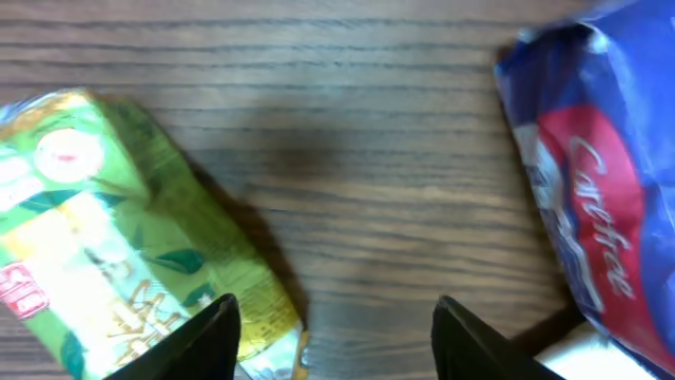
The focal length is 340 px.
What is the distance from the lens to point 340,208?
0.481 ft

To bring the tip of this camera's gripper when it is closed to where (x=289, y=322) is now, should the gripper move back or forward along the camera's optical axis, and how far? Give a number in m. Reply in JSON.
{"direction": "forward", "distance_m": 0.041}

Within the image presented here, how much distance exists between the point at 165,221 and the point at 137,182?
0.60 inches

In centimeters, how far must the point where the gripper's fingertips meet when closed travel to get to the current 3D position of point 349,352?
7.5

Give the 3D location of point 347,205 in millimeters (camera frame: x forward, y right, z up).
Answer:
(147, 6, -7)

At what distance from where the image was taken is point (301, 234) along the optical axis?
14.7 centimetres

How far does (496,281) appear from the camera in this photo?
15.9 centimetres

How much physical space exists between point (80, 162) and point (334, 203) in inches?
3.51

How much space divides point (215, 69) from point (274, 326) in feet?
0.335

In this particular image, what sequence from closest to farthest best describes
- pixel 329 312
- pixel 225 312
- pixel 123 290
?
1. pixel 225 312
2. pixel 123 290
3. pixel 329 312

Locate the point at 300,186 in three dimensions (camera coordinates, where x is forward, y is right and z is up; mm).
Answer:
(144, -14, 1)

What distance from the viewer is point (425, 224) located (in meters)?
0.151

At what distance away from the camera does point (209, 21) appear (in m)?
0.130

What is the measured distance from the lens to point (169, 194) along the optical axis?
12.0 cm

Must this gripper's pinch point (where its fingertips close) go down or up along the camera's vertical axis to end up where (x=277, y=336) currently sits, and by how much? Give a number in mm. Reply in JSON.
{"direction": "down", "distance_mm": 21}

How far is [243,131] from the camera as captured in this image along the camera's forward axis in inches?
5.43

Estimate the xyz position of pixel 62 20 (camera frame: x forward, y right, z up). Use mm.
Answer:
(125, -101, 62)

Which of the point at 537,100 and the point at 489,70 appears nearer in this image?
the point at 537,100

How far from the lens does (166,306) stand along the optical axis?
0.350 ft

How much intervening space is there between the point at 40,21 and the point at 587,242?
0.699 feet

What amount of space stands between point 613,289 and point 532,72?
80 millimetres

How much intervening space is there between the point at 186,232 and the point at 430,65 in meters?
0.115

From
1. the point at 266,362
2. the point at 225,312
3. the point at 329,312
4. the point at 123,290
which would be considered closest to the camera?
the point at 225,312

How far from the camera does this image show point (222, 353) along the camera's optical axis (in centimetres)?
8.1

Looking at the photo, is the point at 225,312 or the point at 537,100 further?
the point at 537,100

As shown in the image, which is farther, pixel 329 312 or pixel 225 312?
pixel 329 312

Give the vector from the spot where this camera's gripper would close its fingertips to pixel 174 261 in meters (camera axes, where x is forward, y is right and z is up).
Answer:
(0.015, -0.052, 0.011)
